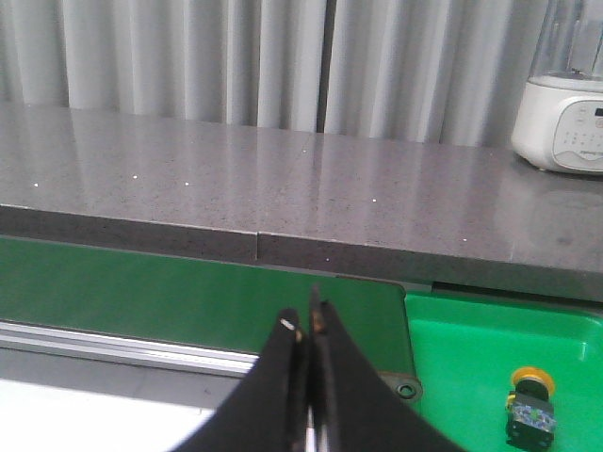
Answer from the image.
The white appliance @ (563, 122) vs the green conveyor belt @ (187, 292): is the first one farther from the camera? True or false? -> True
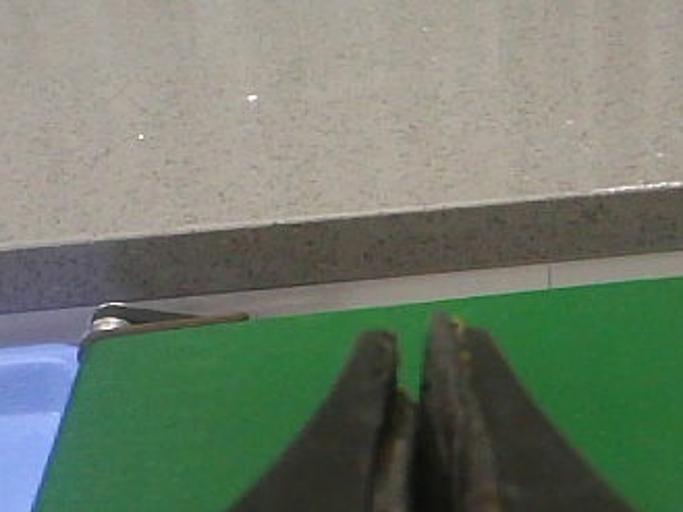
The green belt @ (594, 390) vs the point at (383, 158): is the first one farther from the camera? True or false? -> False
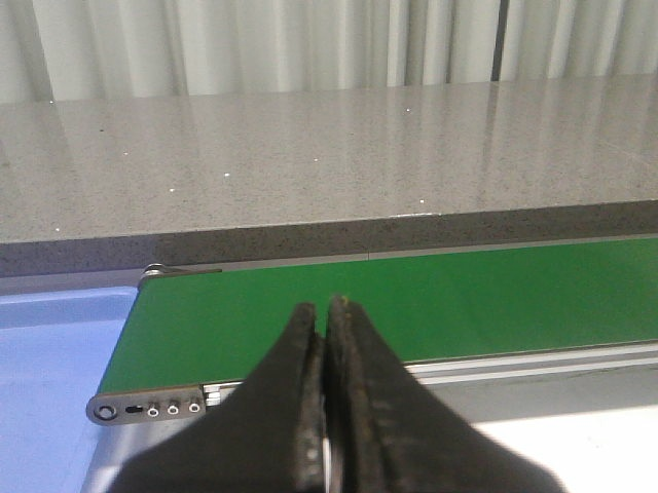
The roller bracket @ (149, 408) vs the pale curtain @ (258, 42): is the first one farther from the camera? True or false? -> False
